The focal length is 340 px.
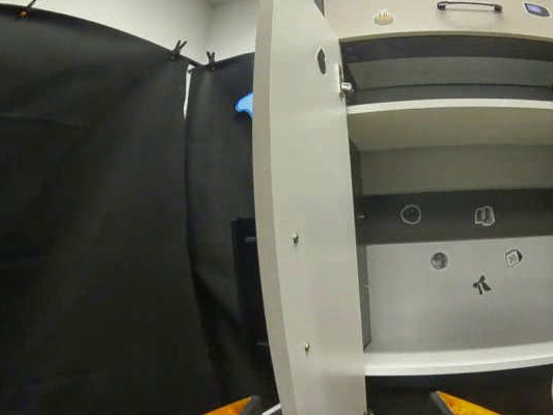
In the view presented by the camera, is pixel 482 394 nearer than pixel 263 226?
No

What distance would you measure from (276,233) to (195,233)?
846 millimetres

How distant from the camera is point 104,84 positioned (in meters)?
0.805

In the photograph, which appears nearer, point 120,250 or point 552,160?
point 552,160

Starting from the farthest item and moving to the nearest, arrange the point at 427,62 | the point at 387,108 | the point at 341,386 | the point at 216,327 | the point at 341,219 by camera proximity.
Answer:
the point at 216,327
the point at 427,62
the point at 387,108
the point at 341,219
the point at 341,386

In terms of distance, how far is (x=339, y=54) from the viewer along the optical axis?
18.70 inches

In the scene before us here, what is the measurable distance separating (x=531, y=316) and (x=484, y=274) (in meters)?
0.173

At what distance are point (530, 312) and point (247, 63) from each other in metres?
1.198

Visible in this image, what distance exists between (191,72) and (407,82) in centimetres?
81.3

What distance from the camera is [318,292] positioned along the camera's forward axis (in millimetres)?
278

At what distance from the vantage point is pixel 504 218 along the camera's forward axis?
0.582 metres

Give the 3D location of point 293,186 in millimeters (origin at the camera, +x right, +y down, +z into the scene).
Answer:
(12, -19, 254)

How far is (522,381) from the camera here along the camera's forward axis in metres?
0.476

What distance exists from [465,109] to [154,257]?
0.837 m

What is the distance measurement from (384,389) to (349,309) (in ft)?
1.382

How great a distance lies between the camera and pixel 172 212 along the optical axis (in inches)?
37.87

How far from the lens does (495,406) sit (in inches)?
16.63

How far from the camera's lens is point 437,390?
1.779 feet

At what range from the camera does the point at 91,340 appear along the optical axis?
676 mm

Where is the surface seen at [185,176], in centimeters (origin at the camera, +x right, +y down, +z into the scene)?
(-30.0, -11.9, 105.7)

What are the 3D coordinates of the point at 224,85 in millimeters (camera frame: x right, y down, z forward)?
(-198, -482, 1084)

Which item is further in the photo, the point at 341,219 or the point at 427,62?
the point at 427,62

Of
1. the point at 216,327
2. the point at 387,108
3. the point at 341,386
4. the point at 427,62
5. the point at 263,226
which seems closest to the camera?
the point at 263,226
